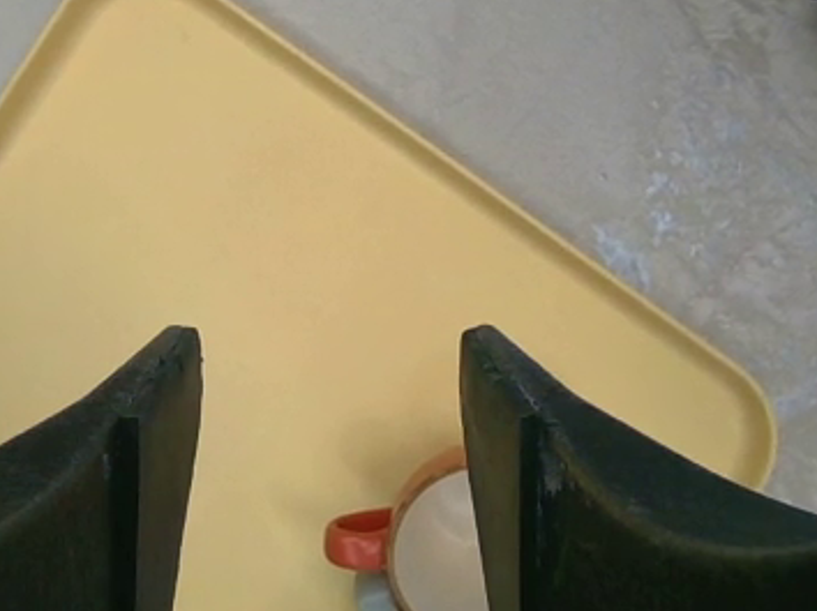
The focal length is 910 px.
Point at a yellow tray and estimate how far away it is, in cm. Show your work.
Position in the image: (169, 169)
Edge pixels: (182, 567), (463, 170)
Span in the image = √((463 - 182)² + (567 - 170)²) = 486 px
Actual span ≈ 18.7 cm
Distance from the camera = focal length × actual span / span in the image = 910 × 18.7 / 486 = 35.0 cm
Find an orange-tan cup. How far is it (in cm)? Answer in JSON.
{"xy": [421, 538], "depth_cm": 29.0}
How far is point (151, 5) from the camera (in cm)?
33.1
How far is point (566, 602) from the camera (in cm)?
8.1
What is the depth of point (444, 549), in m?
0.290
